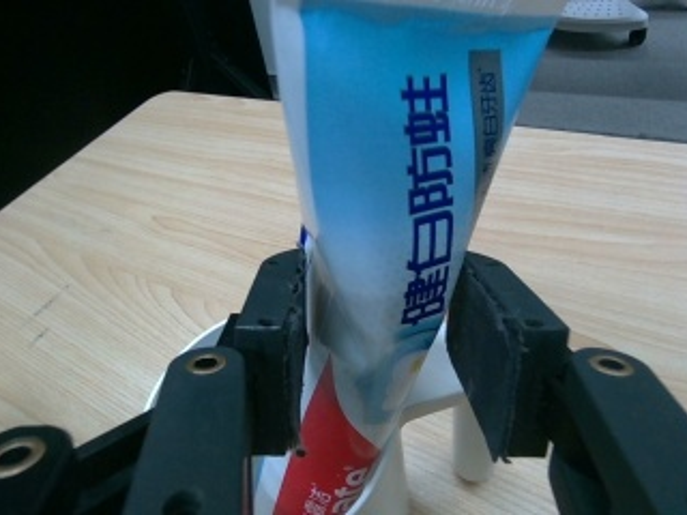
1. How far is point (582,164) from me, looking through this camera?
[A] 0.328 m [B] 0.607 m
A
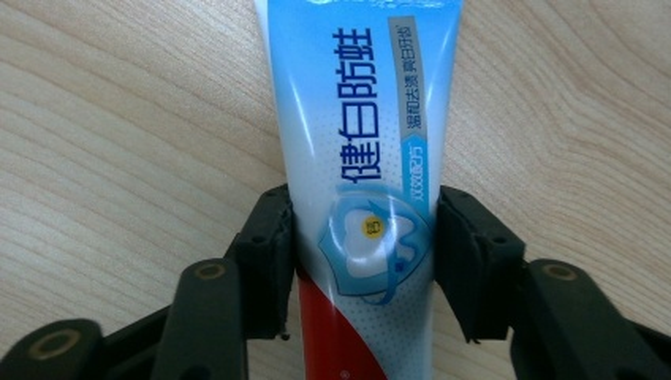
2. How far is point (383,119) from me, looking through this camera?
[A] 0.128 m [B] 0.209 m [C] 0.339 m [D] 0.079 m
D
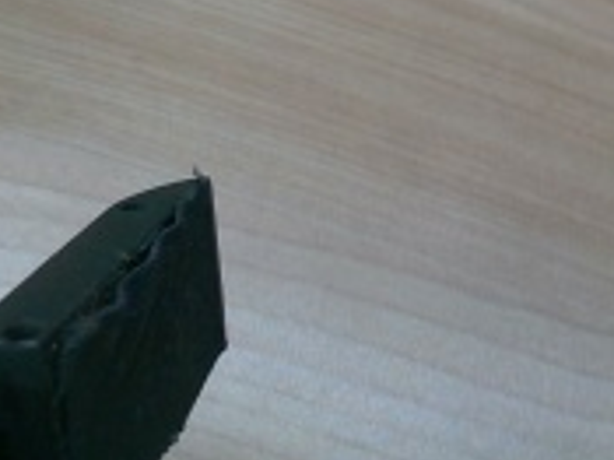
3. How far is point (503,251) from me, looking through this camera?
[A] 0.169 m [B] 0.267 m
A
